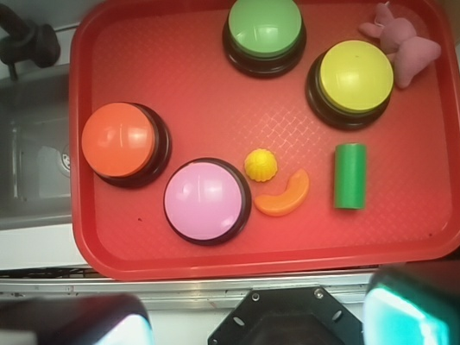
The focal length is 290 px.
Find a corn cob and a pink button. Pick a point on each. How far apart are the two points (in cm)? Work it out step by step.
Corn cob: at (261, 166), depth ≈ 27.3 cm
Pink button: at (206, 200), depth ≈ 25.6 cm
Gap across the image ≈ 6.0 cm
Depth gap = 27.3 - 25.6 = 1.7 cm
Distance = √(gap across the image² + depth gap²) = √(6.0² + 1.7²) = 6.2 cm
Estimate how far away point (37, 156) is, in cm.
28.9
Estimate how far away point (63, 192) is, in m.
0.29
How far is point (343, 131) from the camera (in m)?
0.30
